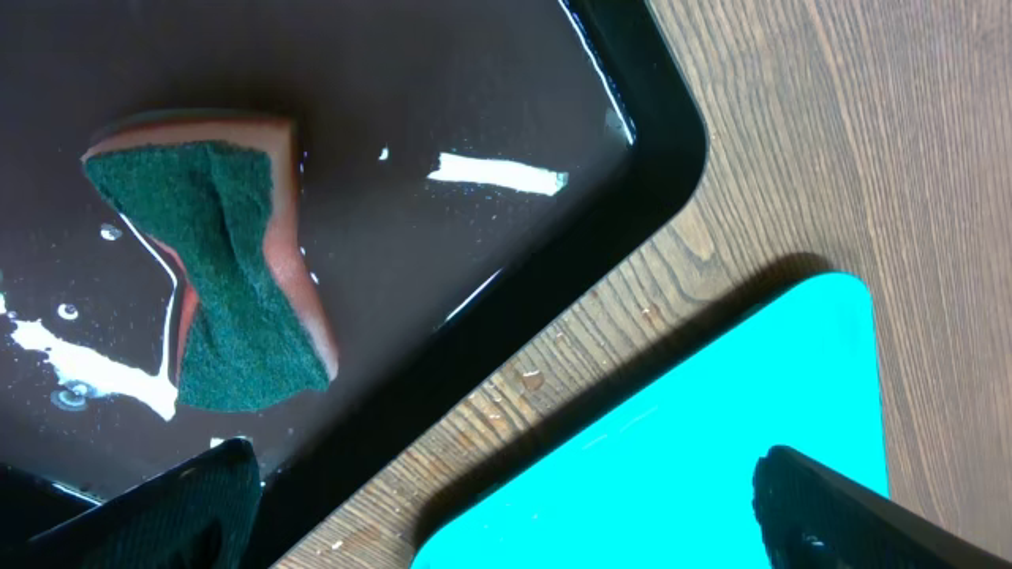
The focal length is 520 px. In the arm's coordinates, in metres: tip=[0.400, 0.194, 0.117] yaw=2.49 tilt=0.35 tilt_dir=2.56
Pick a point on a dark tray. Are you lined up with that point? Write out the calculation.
Dark tray: pixel (451, 263)
Going straight down, the gripper lands at: (399, 250)
Error right in the picture ≈ 0.020 m
Error up in the picture ≈ -0.008 m
Picture right, in the arm's axes = (cos(yaw), sin(yaw)) = (cos(2.49), sin(2.49)) = (-0.795, 0.606)
Picture up, in the arm's axes = (-sin(yaw), cos(yaw)) = (-0.606, -0.795)
Move = error right · picture right + error up · picture up = 0.020 · (-0.795, 0.606) + (-0.008) · (-0.606, -0.795) = (-0.011, 0.018) m
Goal = tip + move = (0.400, 0.194) + (-0.011, 0.018) = (0.389, 0.212) m
Distance to move = √((-0.011)² + 0.018²) = 0.021 m
Lined up (within 0.02 m)? 0.021 ≥ 0.02, so no
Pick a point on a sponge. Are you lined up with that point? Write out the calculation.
Sponge: pixel (195, 176)
Going straight down, the gripper lands at: (399, 250)
Error right in the picture ≈ -0.058 m
Error up in the picture ≈ 0.038 m
Picture right, in the arm's axes = (cos(yaw), sin(yaw)) = (cos(2.49), sin(2.49)) = (-0.795, 0.606)
Picture up, in the arm's axes = (-sin(yaw), cos(yaw)) = (-0.606, -0.795)
Move = error right · picture right + error up · picture up = -0.058 · (-0.795, 0.606) + 0.038 · (-0.606, -0.795) = (0.023, -0.065) m
Goal = tip + move = (0.400, 0.194) + (0.023, -0.065) = (0.423, 0.129) m
Distance to move = √(0.023² + (-0.065)²) = 0.069 m
Lined up (within 0.02 m)? 0.069 ≥ 0.02, so no
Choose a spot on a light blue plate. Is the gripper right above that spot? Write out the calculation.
Light blue plate: pixel (634, 500)
Going straight down, the gripper lands at: (399, 250)
Error right in the picture ≈ 0.132 m
Error up in the picture ≈ -0.183 m
Picture right, in the arm's axes = (cos(yaw), sin(yaw)) = (cos(2.49), sin(2.49)) = (-0.795, 0.606)
Picture up, in the arm's axes = (-sin(yaw), cos(yaw)) = (-0.606, -0.795)
Move = error right · picture right + error up · picture up = 0.132 · (-0.795, 0.606) + (-0.183) · (-0.606, -0.795) = (0.006, 0.225) m
Goal = tip + move = (0.400, 0.194) + (0.006, 0.225) = (0.406, 0.419) m
Distance to move = √(0.006² + 0.225²) = 0.225 m
Lined up (within 0.02 m)? 0.225 ≥ 0.02, so no
